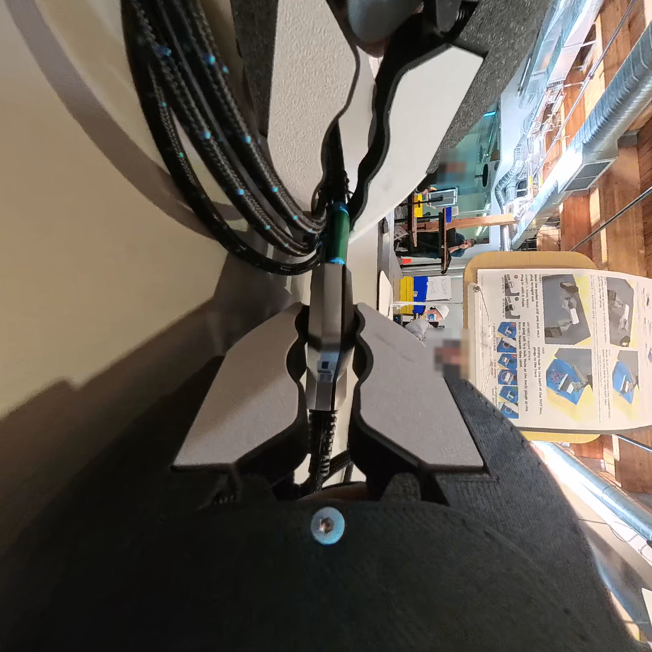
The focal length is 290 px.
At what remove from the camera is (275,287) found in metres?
0.17

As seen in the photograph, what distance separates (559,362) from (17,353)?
65.0 cm

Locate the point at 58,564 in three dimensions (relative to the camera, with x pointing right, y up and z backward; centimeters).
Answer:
(-6.5, -5.8, -7.3)

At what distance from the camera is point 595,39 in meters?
4.22

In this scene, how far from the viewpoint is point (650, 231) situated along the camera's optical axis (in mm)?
3420

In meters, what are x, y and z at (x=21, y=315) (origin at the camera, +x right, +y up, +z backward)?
(-0.068, 0.002, -0.067)

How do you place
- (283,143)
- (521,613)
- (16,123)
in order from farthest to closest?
(283,143) > (16,123) > (521,613)

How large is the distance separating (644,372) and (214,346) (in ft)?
2.52

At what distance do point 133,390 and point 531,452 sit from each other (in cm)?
10.8

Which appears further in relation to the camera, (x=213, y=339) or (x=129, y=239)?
(x=213, y=339)

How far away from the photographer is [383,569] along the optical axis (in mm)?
45

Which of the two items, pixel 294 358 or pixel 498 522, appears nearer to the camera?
pixel 498 522

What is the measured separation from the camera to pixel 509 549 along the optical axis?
0.153 ft

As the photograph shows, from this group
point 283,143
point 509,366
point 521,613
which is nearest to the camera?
point 521,613

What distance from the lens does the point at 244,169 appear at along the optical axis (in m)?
0.09

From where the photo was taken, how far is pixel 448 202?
11.736 feet

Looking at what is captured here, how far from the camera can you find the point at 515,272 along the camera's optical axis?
52.6 cm

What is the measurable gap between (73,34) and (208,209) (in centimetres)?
5.1

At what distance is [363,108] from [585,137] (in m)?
4.58

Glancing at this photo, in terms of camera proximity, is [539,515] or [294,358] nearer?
[539,515]

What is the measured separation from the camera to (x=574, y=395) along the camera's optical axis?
498 millimetres

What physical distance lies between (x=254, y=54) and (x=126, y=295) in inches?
3.33

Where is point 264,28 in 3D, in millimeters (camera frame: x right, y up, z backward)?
(-19, 89, -87)
